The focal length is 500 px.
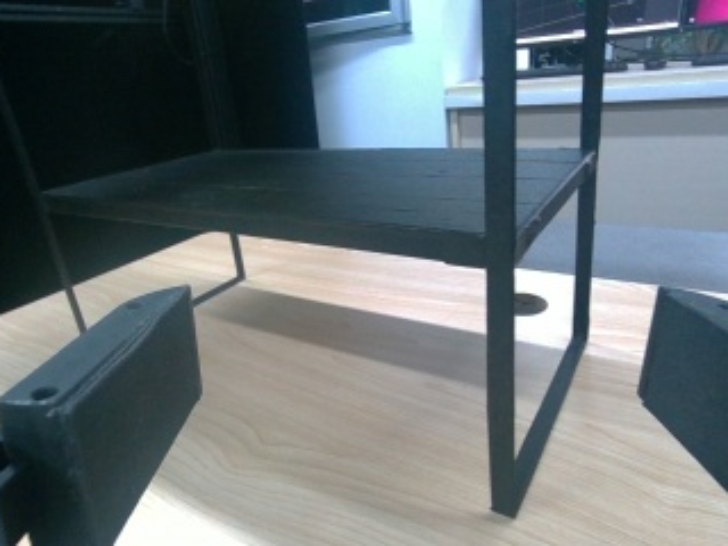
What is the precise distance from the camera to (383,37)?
6.051 ft

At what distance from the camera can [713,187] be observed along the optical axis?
1438 millimetres

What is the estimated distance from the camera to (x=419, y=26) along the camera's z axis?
175.6 cm

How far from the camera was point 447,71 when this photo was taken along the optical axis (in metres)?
1.755

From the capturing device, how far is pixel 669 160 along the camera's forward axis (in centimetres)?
147.0

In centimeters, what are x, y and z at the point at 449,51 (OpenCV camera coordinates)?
(30.3, -78.6, 174.0)

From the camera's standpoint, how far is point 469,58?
1847 mm

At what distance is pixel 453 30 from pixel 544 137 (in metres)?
0.506

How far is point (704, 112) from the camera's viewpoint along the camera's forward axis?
4.564 ft

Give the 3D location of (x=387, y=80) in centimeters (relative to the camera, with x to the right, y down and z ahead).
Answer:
(9.3, -73.9, 189.6)

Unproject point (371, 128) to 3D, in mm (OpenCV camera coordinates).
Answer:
(33, -587, 2010)

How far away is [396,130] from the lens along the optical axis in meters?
1.952

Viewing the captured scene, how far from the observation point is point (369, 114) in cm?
199.2
